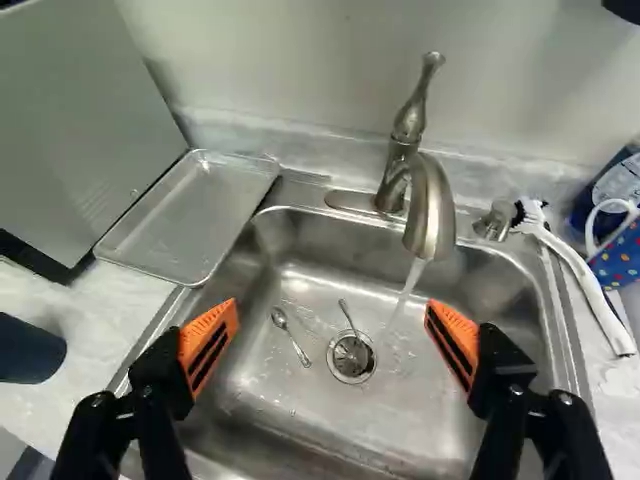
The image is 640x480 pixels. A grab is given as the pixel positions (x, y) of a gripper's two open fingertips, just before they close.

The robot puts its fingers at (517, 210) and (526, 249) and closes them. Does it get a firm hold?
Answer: No

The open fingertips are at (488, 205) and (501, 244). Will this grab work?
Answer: Yes

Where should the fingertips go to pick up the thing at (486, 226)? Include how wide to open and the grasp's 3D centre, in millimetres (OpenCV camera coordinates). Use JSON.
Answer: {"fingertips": [[476, 211], [515, 228]], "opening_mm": 69, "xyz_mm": [302, -57, 428]}

